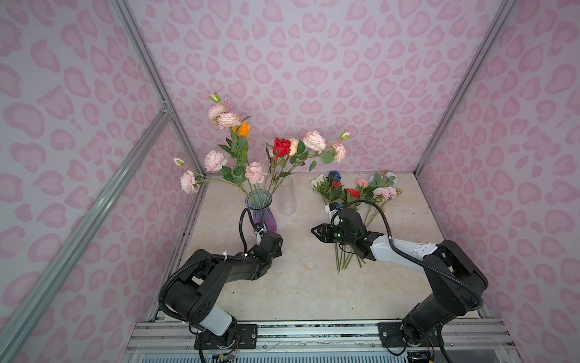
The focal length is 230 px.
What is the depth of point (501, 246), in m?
0.776
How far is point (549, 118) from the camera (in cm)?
62.8
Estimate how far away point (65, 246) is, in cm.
53.3
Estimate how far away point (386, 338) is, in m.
0.737
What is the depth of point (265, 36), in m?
0.794
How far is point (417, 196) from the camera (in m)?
1.154
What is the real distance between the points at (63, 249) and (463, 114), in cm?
137.4
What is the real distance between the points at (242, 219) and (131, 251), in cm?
41.0
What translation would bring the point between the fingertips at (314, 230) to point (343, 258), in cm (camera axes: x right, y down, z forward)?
12.3, 12.0, 2.7
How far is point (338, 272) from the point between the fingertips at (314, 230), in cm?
19.2
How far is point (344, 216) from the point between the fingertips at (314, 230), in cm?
21.0
